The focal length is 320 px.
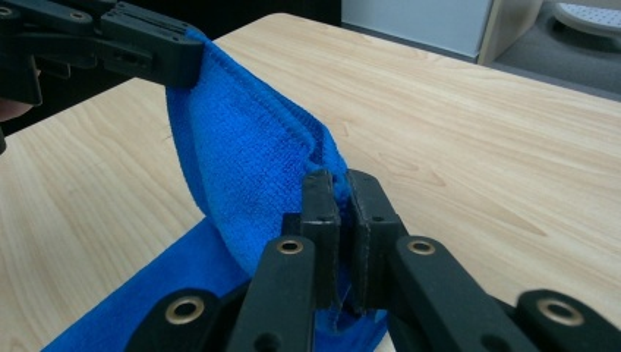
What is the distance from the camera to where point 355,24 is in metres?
1.653

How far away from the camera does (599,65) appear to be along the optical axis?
1312mm

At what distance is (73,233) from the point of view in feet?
0.849

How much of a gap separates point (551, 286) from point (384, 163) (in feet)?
0.457

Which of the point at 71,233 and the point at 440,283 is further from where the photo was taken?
the point at 71,233

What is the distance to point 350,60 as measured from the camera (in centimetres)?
40.4

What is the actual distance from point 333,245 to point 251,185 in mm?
46

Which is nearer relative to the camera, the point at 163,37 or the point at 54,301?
the point at 163,37

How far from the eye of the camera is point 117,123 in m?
0.365

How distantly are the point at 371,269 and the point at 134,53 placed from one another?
0.132 metres

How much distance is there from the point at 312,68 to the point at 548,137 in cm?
26.1

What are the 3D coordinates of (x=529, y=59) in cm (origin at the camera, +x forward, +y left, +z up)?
(141.2, -98.2, 51.9)

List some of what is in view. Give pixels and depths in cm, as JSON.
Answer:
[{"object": "towel", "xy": [248, 162], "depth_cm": 11.4}]

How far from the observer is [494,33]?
4.202 ft

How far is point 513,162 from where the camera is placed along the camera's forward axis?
0.258 m

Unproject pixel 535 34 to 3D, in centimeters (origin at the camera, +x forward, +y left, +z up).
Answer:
(154.8, -110.5, 69.2)

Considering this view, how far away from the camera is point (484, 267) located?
0.657 feet

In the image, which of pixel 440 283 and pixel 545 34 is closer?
pixel 440 283
